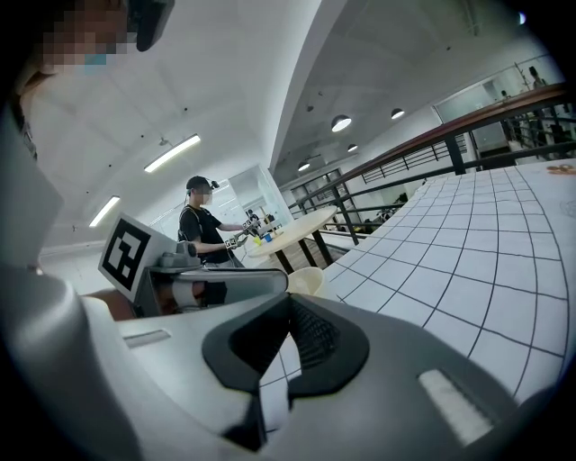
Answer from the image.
Guess how far the spot at pixel (343, 117) is from the lens. (Unit: feet) No need to be exact. Answer: about 8 feet
So how far away from us is the spot at pixel (267, 161) in this picture, in feet? No need to be exact. Answer: about 11 feet
In terms of depth, which comes first from the camera: the spot at pixel (222, 129) or the point at pixel (306, 279)? Answer: the point at pixel (306, 279)
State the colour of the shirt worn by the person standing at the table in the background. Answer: The shirt is black.
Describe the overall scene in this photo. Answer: A gripper with dark jaws is held over a white surface with a grid of dark lines in a bright indoor space. In the background, a person in a cap and dark clothes stands at a light-topped table with small items on it. A railing runs along the right side, and lights hang from the ceiling.
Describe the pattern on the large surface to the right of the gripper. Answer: It has a grid of dark lines on a white background.
Depth to the spot at pixel (244, 165), please. (Unit: feet) No need to be exact. Answer: about 11 feet
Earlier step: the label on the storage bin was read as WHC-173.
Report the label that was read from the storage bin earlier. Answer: The storage bin's label was read as WHC-173.
